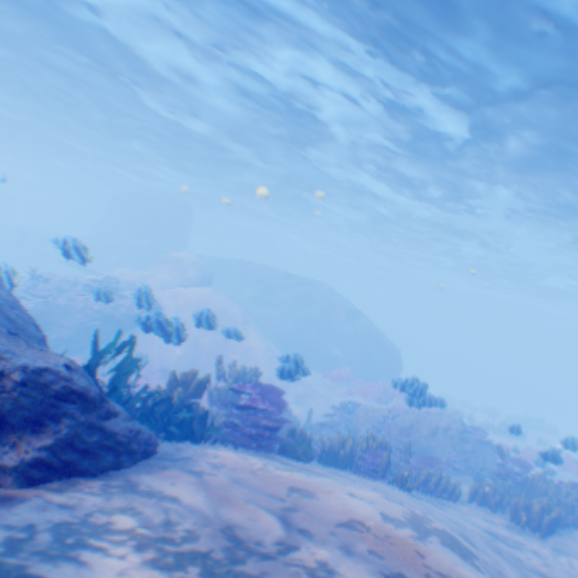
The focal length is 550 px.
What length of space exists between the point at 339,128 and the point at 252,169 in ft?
43.7

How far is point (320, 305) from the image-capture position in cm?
3494

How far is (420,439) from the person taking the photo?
18.4m

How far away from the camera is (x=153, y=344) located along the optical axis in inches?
921

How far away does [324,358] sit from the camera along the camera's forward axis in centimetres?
3324

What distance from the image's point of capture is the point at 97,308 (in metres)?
23.6

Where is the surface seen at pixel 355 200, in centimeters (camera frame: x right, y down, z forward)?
(488, -616, 3832)

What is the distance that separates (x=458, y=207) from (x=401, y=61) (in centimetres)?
1611

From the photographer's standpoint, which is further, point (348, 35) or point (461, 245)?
point (461, 245)

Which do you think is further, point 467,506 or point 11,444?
point 467,506

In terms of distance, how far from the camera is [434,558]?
17.4 feet

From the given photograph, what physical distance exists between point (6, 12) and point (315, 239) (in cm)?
3901

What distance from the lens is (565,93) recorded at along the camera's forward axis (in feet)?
54.3

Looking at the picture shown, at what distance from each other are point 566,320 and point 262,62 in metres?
63.4

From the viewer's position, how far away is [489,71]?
16818 mm

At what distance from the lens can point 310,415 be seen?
71.1ft

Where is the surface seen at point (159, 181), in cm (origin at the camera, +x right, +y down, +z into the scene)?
(-1098, -954, 5232)

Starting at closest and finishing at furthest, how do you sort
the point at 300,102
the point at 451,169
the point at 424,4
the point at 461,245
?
the point at 424,4, the point at 300,102, the point at 451,169, the point at 461,245

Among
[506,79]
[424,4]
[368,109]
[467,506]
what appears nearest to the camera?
[467,506]

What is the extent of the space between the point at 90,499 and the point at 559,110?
729 inches

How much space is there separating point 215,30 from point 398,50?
265 inches

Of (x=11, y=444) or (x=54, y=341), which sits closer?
(x=11, y=444)

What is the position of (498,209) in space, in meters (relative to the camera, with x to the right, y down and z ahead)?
(12.26, -4.65, 30.46)
